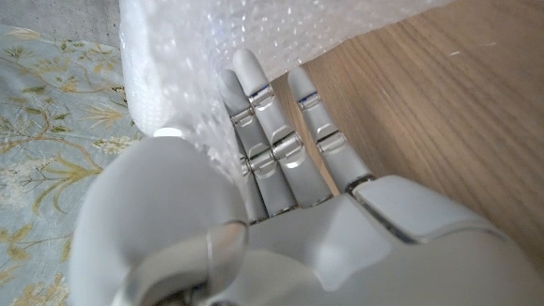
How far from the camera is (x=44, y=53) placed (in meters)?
0.631

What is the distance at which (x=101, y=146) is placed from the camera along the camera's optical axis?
1.595 feet

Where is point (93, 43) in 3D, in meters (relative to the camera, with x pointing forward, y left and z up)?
(0.763, 0.676, 0.380)

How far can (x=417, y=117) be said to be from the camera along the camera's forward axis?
171 mm

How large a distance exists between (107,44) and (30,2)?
9.04 inches

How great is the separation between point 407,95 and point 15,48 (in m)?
1.009

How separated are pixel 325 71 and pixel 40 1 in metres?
1.047

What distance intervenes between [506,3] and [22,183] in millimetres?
667

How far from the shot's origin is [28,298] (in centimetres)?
27.9

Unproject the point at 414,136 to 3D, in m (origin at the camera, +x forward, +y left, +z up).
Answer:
(0.171, -0.111, 0.012)

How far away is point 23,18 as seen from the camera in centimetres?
69.6

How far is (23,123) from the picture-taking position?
0.448 metres

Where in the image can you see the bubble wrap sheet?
[246, 32]

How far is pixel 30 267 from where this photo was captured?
298 mm

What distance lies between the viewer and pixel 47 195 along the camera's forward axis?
1.214 feet

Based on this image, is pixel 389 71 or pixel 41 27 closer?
pixel 389 71

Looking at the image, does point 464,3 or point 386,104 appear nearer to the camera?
point 464,3

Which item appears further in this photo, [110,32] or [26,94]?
[110,32]
